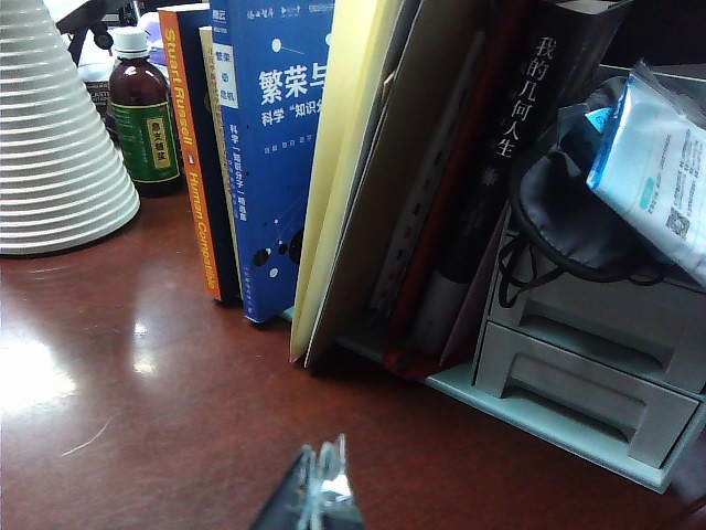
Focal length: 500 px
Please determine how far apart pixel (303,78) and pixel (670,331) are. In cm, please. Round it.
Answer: 26 centimeters
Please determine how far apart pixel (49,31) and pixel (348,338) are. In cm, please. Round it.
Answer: 37 centimeters
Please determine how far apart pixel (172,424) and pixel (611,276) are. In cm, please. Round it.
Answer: 27 centimeters
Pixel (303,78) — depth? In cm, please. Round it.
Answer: 33 centimeters
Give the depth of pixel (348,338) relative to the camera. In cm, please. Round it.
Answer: 38 centimeters
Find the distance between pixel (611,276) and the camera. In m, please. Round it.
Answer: 0.24 meters
